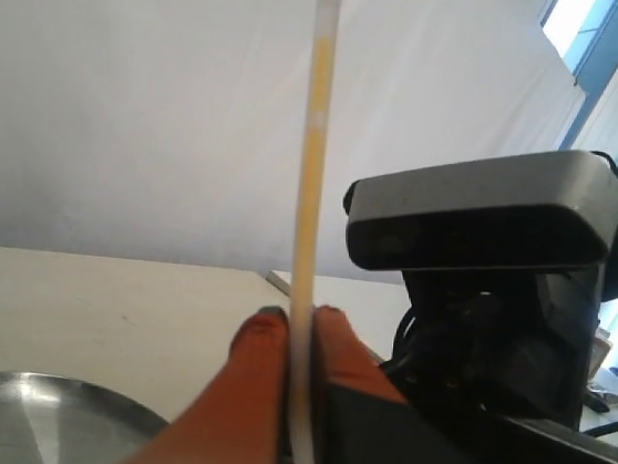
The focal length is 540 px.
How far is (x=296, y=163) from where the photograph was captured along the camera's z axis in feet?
4.107

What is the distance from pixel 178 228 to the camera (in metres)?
1.098

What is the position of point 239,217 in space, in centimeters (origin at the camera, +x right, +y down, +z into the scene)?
(-15.3, -3.2, 120.0)

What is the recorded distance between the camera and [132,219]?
40.04 inches

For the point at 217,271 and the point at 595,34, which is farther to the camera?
the point at 595,34

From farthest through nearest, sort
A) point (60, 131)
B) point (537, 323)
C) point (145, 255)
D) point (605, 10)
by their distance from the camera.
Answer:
1. point (605, 10)
2. point (145, 255)
3. point (60, 131)
4. point (537, 323)

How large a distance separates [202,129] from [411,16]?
633 mm

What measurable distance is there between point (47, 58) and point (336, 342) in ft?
2.798

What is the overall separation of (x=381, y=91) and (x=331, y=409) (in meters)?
1.345

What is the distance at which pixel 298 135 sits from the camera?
1.221 meters

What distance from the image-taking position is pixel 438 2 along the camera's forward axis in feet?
4.501

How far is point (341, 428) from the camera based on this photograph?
0.243ft

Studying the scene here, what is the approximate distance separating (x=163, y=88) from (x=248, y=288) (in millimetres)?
392

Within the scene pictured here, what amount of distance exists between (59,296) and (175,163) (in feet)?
1.400

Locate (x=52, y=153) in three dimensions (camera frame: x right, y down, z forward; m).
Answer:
(-0.412, -0.127, 0.867)

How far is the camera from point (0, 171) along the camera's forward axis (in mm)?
824

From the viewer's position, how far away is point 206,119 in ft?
3.403

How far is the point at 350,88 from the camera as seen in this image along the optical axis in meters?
1.276

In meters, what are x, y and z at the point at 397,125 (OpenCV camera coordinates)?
(0.237, -0.287, 1.462)

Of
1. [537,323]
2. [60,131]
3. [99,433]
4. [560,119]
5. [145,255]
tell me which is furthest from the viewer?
[560,119]

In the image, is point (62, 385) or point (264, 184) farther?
point (264, 184)

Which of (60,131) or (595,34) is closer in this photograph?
(60,131)

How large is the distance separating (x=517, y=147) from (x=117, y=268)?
1684mm
